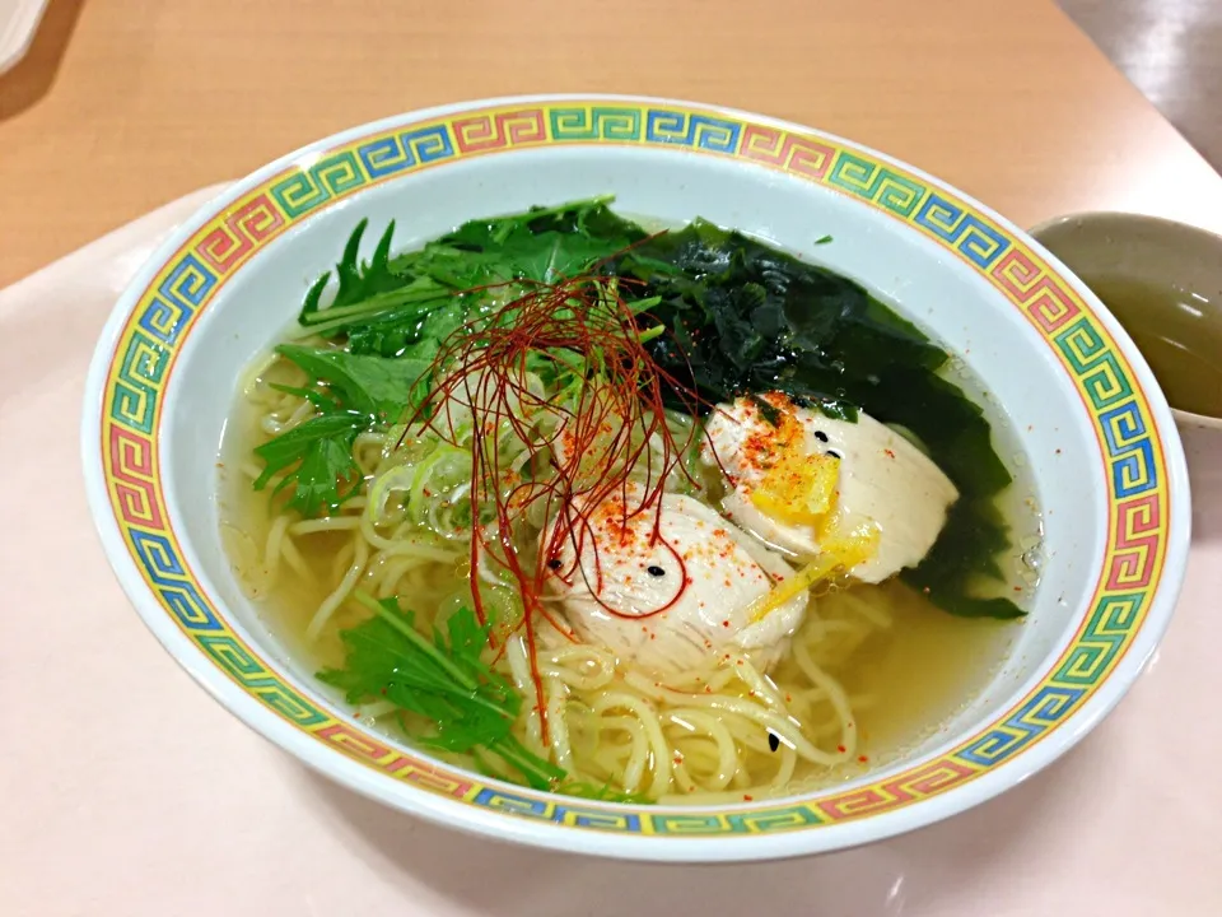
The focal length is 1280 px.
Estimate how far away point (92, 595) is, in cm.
24.4
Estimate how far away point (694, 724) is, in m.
0.235
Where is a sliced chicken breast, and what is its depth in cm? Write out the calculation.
Position in the image: (668, 585)
Opposite edges: (544, 547), (801, 620)
Apparent size = √((801 - 544)² + (620 - 547)²) = 267 px
True size ≈ 5.1 cm
Depth = focal length · true size / apparent size = 1280 · 5.1 / 267 = 24.4 cm
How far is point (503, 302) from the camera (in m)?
0.293
